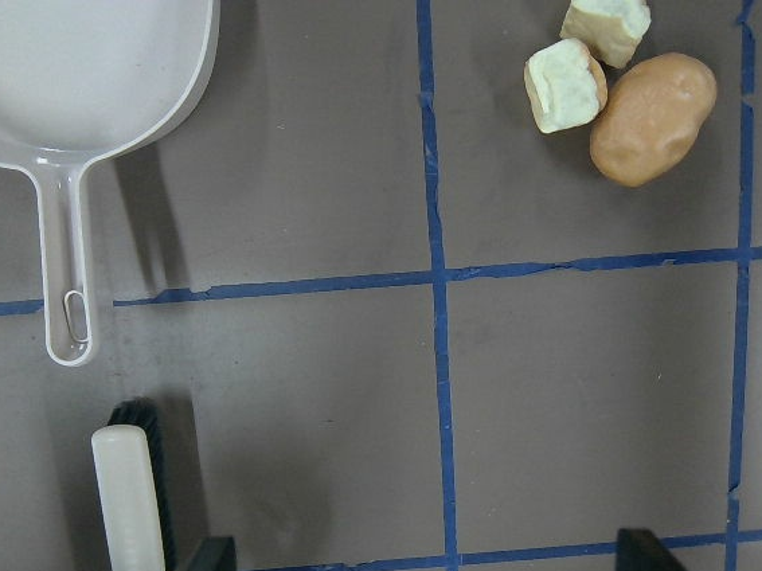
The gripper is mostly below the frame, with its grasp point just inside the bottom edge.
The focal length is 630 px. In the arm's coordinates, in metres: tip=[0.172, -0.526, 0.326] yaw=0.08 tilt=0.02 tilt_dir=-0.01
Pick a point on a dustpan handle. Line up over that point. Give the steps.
Dustpan handle: at (63, 208)
Spot straight below the gripper: (383, 349)
Gap right in the picture: about -0.208 m
Gap up in the picture: about 0.107 m
Picture right, in the arm's axes = (cos(yaw), sin(yaw)) = (cos(0.08), sin(0.08)) = (0.997, 0.080)
Picture up, in the arm's axes = (-sin(yaw), cos(yaw)) = (-0.080, 0.997)
Move = gap right * picture right + gap up * picture up = -0.208 * (0.997, 0.080) + 0.107 * (-0.080, 0.997) = (-0.216, 0.090) m
Target = tip + move = (0.172, -0.526) + (-0.216, 0.090) = (-0.044, -0.436) m
Length of the move = sqrt((-0.216)^2 + 0.090^2) = 0.234 m
Already lined up (within 0.02 m)? 0.234 >= 0.02, so no
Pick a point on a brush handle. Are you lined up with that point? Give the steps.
Brush handle: at (120, 446)
Spot straight below the gripper: (383, 349)
Gap right in the picture: about -0.188 m
Gap up in the picture: about -0.058 m
Picture right, in the arm's axes = (cos(yaw), sin(yaw)) = (cos(0.08), sin(0.08)) = (0.997, 0.080)
Picture up, in the arm's axes = (-sin(yaw), cos(yaw)) = (-0.080, 0.997)
Move = gap right * picture right + gap up * picture up = -0.188 * (0.997, 0.080) + (-0.058) * (-0.080, 0.997) = (-0.183, -0.073) m
Target = tip + move = (0.172, -0.526) + (-0.183, -0.073) = (-0.011, -0.599) m
Length of the move = sqrt((-0.183)^2 + (-0.073)^2) = 0.197 m
Lined up (within 0.02 m)? 0.197 >= 0.02, so no
